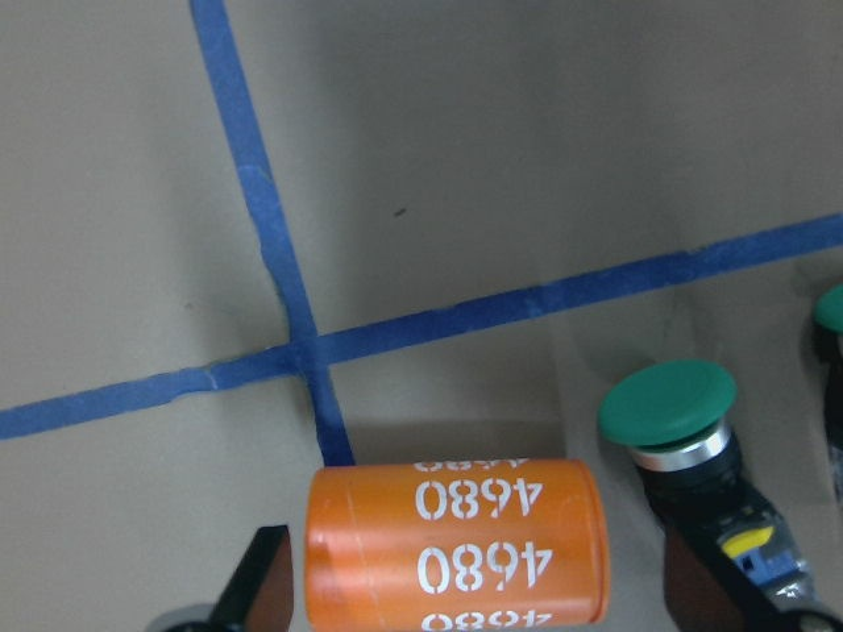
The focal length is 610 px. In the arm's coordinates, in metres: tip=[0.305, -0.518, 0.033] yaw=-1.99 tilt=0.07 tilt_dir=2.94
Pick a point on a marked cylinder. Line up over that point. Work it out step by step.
Marked cylinder: pixel (456, 540)
Spot straight below the gripper: (472, 537)
Gap right in the image ~ -0.004 m
Gap up in the image ~ -0.001 m
Image right, in the arm's axes = (cos(yaw), sin(yaw)) = (cos(-1.99), sin(-1.99)) = (-0.407, -0.913)
Image up, in the arm's axes = (-sin(yaw), cos(yaw)) = (0.913, -0.407)
Move = gap right * image right + gap up * image up = -0.004 * (-0.407, -0.913) + (-0.001) * (0.913, -0.407) = (0.001, 0.004) m
Target = tip + move = (0.305, -0.518) + (0.001, 0.004) = (0.306, -0.514) m
Length of the move = sqrt(0.001**2 + 0.004**2) = 0.004 m
Lined up before moving (within 0.02 m)? 0.004 < 0.02, so yes
